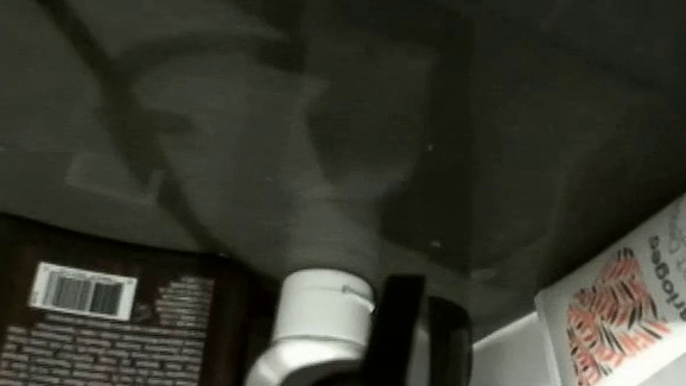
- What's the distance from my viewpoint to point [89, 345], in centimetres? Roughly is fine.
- 25 cm
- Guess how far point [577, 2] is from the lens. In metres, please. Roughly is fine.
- 0.17 m
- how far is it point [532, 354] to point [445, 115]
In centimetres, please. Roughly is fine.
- 12 cm
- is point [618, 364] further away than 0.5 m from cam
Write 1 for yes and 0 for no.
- 0
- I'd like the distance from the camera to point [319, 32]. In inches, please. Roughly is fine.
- 7 in
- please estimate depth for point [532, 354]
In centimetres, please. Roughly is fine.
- 27 cm
